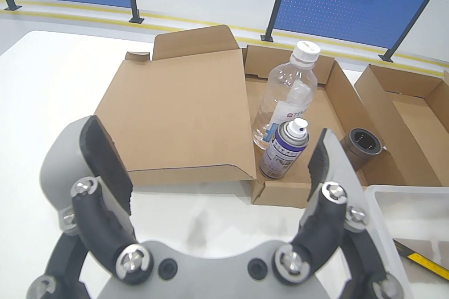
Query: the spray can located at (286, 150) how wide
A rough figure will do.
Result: Approximately 4 cm
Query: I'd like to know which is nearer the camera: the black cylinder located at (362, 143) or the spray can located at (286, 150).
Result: The spray can
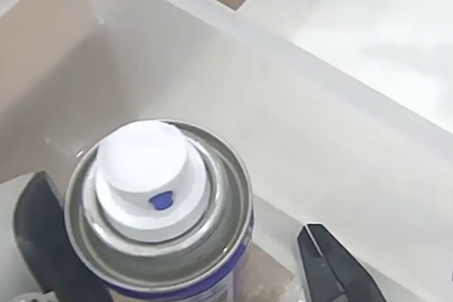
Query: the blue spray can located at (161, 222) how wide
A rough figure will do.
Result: Approximately 5 cm
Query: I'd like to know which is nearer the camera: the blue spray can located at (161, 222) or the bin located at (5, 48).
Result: The blue spray can
